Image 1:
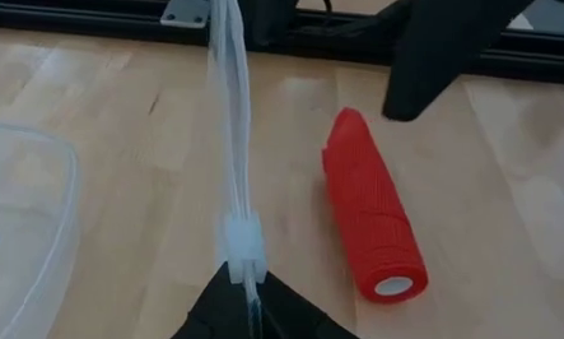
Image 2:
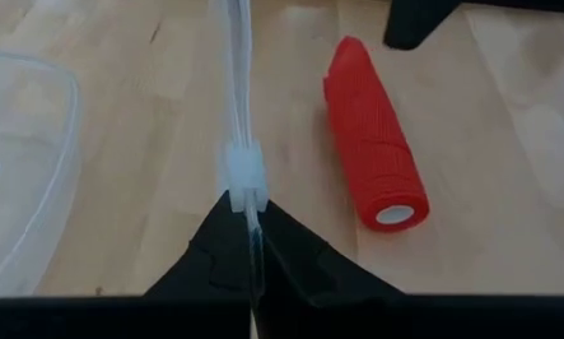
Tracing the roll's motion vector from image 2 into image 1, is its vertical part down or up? down
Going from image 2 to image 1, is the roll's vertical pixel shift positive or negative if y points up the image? negative
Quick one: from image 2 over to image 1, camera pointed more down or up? up
